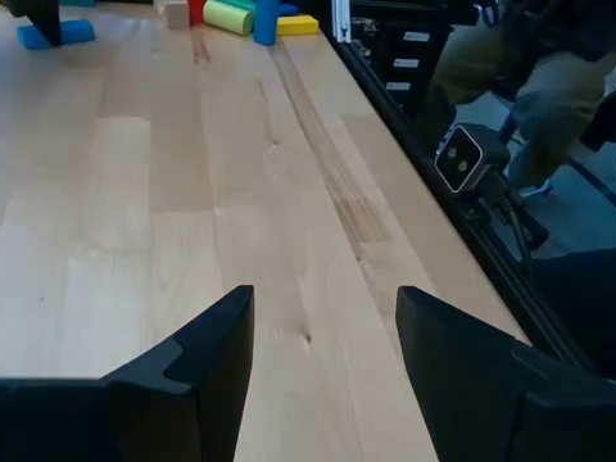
Order the point at (368,327) and the point at (193,44) by distance to the camera: which is closest? Reply in plain English. Pretty sure it's the point at (368,327).
Depth estimate for the point at (564,223), please. Reply in plain English. Roughly 1687 millimeters from the viewpoint.
How far away does the point at (512,411) sit from the point where this was shot? Reply in plain English. The camera is 62 millimeters from the point at (512,411).
quick q: the point at (14,34) under 300 millimeters from the cam? (yes/no) No.
Which one is less deep in the scene, the point at (199,352) or the point at (69,182)? Reply in plain English. It's the point at (199,352).
How far is the point at (564,223) from the point at (368,327)? Reply in plain English. About 1728 millimeters apart.
